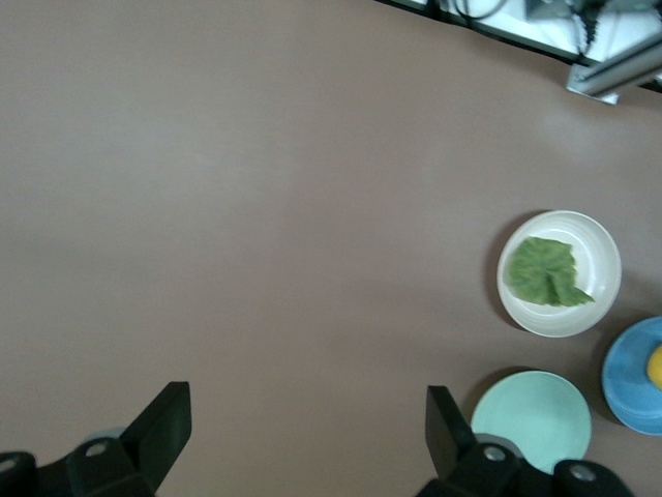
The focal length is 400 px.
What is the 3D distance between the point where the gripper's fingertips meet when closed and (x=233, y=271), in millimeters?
469

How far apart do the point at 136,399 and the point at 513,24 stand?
0.817 m

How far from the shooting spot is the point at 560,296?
620 millimetres

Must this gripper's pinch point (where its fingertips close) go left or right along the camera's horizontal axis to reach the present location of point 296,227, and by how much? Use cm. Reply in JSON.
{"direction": "left", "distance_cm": 4.7}

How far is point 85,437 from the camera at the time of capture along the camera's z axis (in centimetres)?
61.5

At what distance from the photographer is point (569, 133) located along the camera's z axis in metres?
0.626

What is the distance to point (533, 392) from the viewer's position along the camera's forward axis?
648 millimetres

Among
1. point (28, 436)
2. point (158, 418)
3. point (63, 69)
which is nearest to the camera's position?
point (158, 418)

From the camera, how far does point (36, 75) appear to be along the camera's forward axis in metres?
0.569

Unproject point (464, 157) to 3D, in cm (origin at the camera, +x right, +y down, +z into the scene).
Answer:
(20.2, -14.7, 61.8)

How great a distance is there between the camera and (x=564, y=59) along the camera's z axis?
0.619 meters

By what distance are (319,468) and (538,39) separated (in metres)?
0.755

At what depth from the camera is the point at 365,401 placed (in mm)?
639

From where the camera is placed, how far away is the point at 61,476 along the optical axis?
101mm

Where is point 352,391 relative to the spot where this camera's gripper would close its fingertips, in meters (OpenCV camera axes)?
(0.039, 0.158, 0.472)

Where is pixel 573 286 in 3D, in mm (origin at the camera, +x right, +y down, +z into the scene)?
(377, 52, 627)

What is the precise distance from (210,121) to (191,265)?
0.708 ft

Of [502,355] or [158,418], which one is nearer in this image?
[158,418]

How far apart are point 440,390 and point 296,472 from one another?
594mm

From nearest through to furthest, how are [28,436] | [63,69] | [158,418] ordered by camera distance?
[158,418] < [63,69] < [28,436]

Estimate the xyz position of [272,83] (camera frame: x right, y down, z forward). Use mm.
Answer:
(-91, -251, 591)

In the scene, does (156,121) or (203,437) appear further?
(203,437)

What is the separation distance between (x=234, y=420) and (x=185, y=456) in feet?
0.312

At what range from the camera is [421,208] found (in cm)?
62.0

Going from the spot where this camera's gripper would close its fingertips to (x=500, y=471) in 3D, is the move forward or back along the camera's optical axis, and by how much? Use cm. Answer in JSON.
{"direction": "back", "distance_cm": 6.7}

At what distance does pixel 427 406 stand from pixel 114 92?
0.629m

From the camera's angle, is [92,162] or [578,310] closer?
[92,162]
